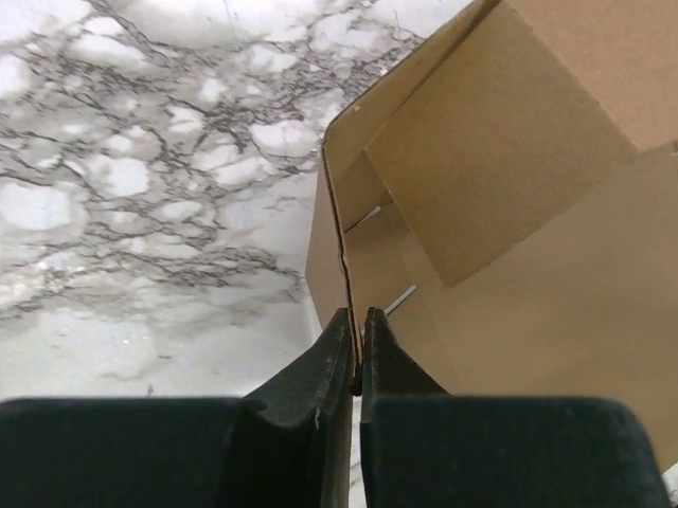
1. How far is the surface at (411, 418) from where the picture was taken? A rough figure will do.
3 centimeters.
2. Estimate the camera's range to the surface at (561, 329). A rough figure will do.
30 centimeters.
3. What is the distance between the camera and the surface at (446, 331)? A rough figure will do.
28 centimeters.
